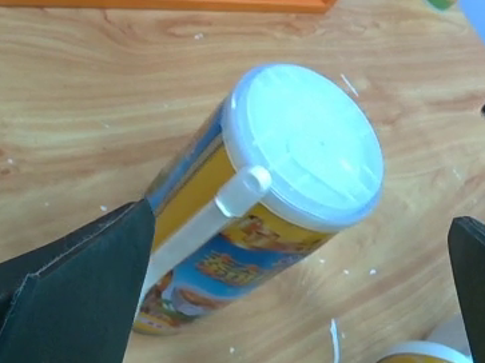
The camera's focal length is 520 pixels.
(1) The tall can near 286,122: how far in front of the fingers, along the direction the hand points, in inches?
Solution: 1.6
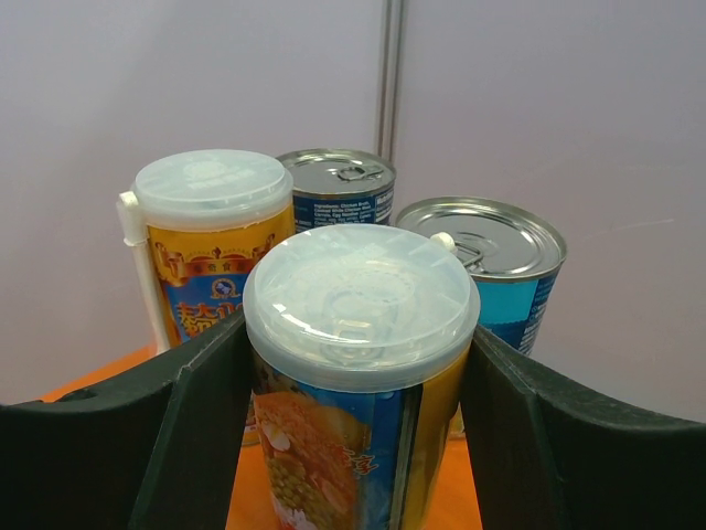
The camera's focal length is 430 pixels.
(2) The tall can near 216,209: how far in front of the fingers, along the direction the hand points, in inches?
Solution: 1.5
